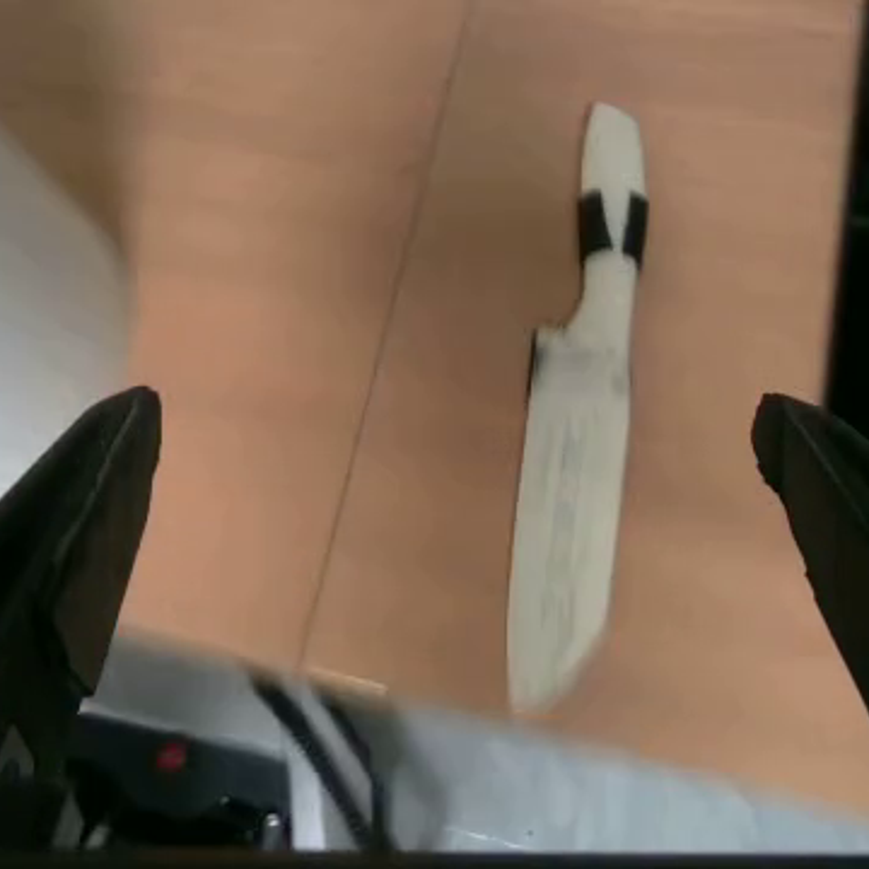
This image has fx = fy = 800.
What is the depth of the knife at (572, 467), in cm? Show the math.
Actual span ≈ 28.3 cm
Opposite edges: (546, 706), (613, 106)
Span in pixels = √((613 - 546)² + (706 - 106)²) = 604 px
Depth = focal length × actual span / span in pixels = 800 × 28.3 / 604 = 37.5 cm
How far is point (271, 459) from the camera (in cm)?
37.0
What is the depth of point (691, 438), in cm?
36.3
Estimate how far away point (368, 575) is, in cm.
35.6
